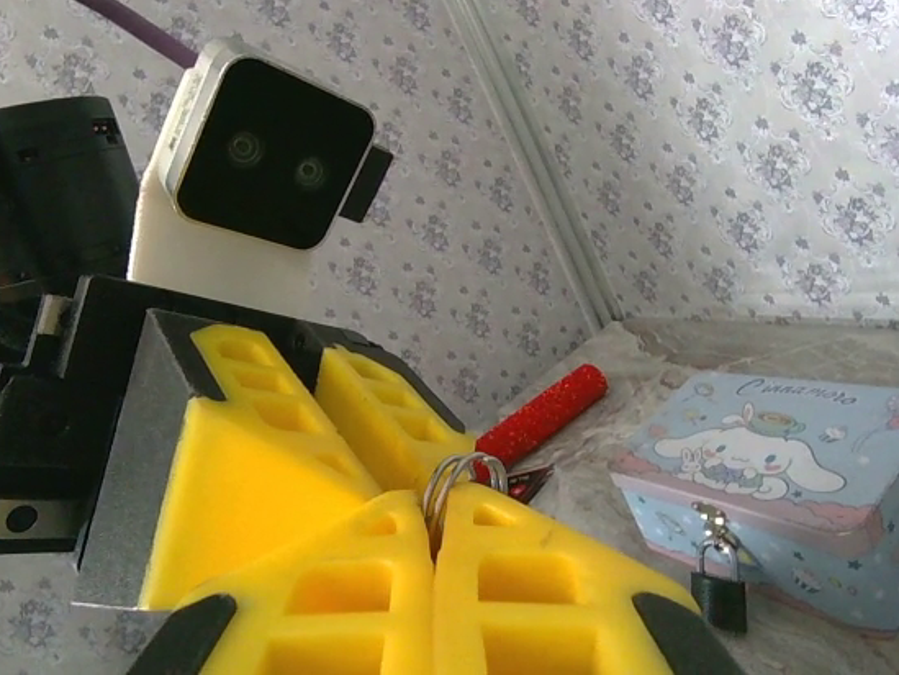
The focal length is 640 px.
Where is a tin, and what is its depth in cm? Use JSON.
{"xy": [793, 503], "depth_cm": 35.5}
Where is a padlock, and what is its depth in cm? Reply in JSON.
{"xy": [714, 592], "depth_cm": 38.5}
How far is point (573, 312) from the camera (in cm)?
92.7
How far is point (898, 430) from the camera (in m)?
0.366
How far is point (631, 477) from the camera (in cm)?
44.3
